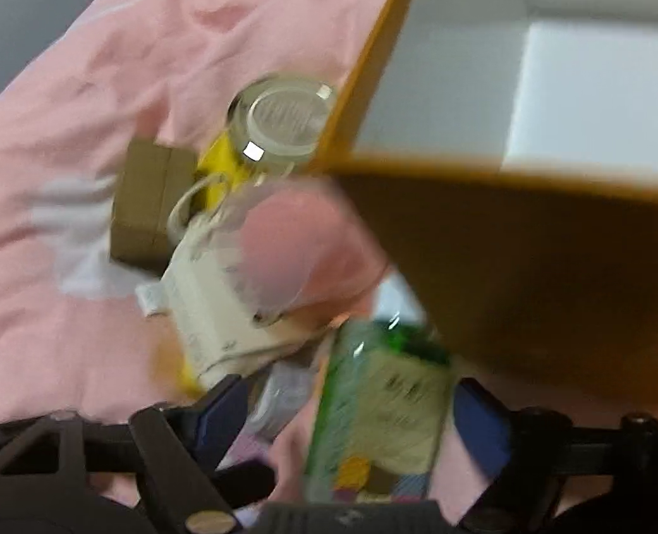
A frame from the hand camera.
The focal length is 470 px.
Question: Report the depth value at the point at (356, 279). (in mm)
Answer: 224

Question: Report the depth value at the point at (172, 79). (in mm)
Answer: 311

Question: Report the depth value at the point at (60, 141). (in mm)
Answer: 280

